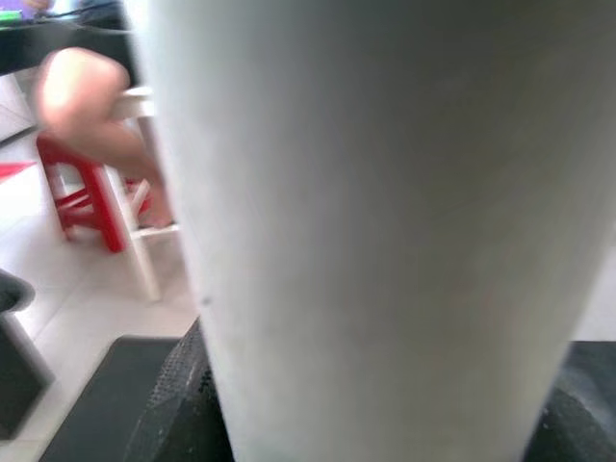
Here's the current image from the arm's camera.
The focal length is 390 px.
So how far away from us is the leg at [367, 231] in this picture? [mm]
45 millimeters
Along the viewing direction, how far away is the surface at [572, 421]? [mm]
61 millimeters
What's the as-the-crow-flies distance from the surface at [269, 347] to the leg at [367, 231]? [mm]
24 millimeters
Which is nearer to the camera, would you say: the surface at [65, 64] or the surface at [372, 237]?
The surface at [372, 237]
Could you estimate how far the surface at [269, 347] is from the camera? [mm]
56 millimeters
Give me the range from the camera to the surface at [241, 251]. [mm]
51 millimeters
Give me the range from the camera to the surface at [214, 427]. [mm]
62 millimeters
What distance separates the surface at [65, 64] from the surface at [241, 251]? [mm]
1042 millimeters
